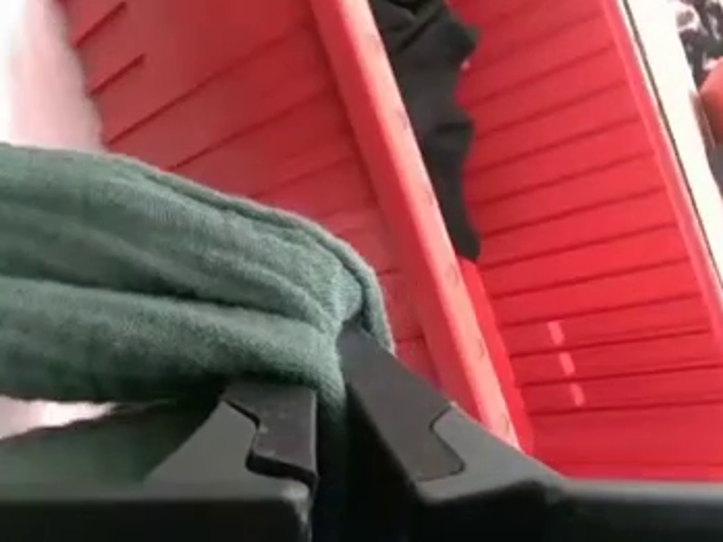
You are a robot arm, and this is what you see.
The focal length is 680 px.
**Question:** Give the depth of point (x=591, y=104) relative to the camera. Report lengths in cm. Leave out the unit.
**Answer:** 62.3

**Question:** How far is point (x=584, y=389) from me, looking through this camera in cm? Leave out the unit.
**Answer:** 68.1

**Question:** Point (x=198, y=468): less than 13 centimetres from camera?
**Answer:** yes

**Question:** Compute the norm of the vector from point (x=431, y=289) to point (x=449, y=437). Report lengths in cm. Leave out the unit.
**Answer:** 21.5

**Question:** What's the 3D distance point (x=591, y=104) to point (x=518, y=503) in cm? Leave out the unit.
**Answer:** 62.8

**Question:** Can you tell how far point (x=449, y=437) is from the camera in cm? Leave out the unit.
**Answer:** 7.1

**Question:** How much is the distance from point (x=227, y=160) to point (x=584, y=389) in cm? Leave out the unit.
**Answer:** 47.0

**Question:** What's the camera depth reading for point (x=227, y=160) in cm? Leave out the unit.
**Answer:** 33.6

